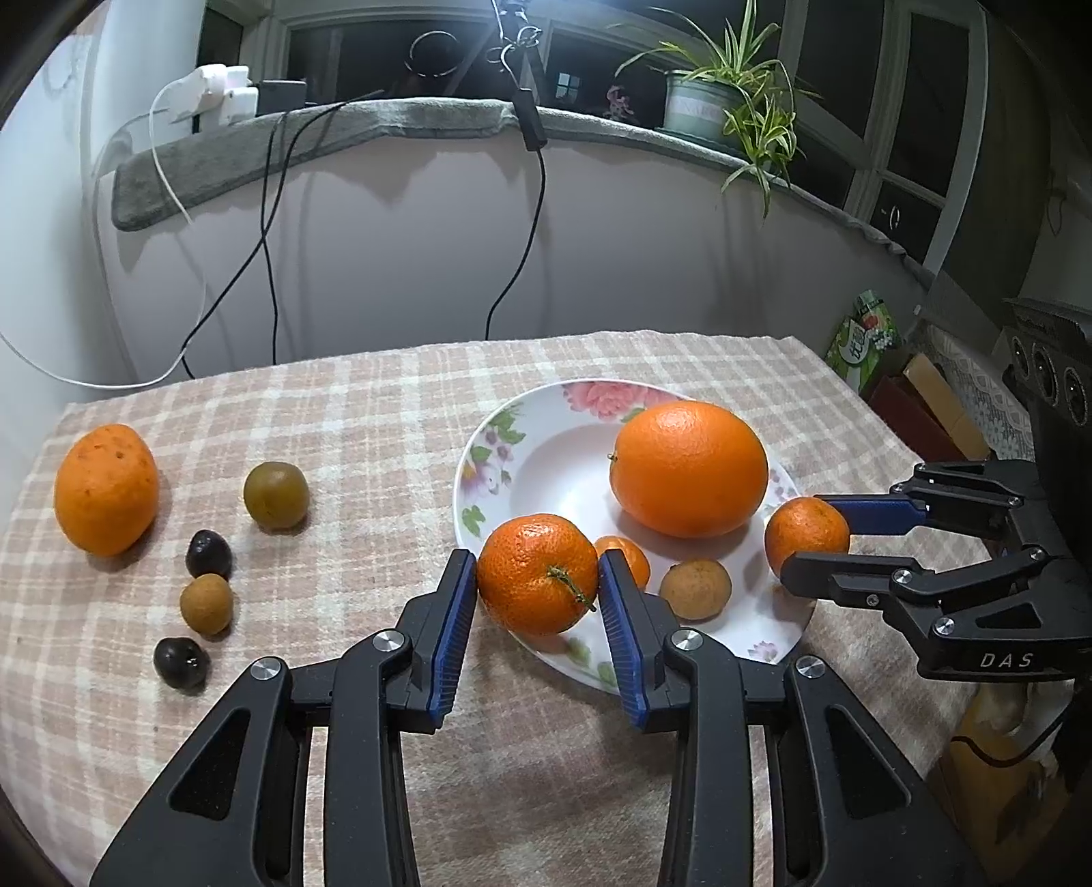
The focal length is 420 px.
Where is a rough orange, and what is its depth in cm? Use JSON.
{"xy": [688, 463], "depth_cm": 16.4}
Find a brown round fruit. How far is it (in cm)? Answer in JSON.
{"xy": [206, 604], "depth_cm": 12.4}
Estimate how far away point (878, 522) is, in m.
0.138
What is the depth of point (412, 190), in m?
0.342
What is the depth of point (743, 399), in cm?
32.0
